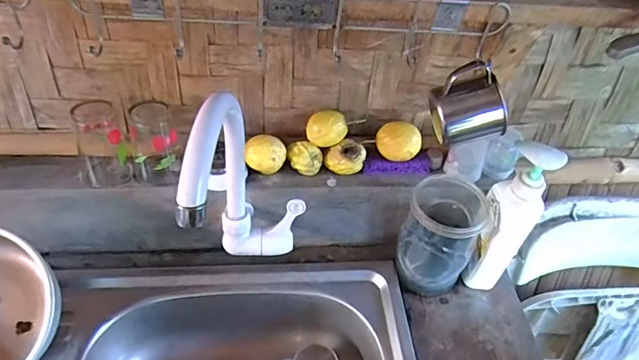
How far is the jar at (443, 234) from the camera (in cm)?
66.6
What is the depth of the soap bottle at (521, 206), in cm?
63.0
